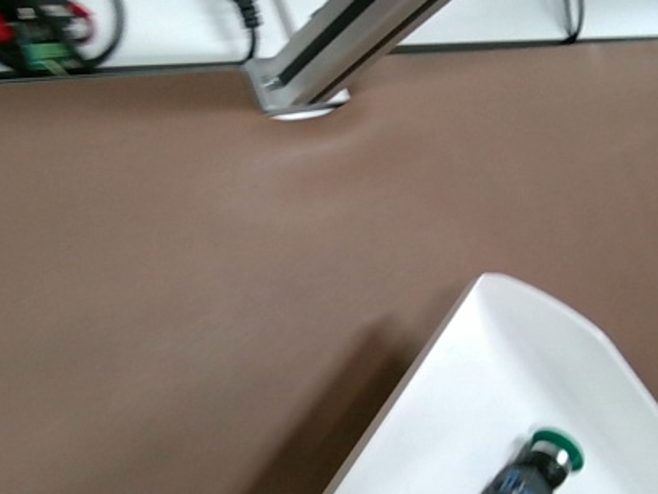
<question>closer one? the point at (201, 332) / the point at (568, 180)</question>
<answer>the point at (201, 332)</answer>
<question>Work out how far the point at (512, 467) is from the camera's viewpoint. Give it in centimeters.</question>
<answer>39.8cm</answer>
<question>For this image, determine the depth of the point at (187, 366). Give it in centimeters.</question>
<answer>38.8cm</answer>
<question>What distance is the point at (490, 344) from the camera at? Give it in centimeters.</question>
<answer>43.4cm</answer>
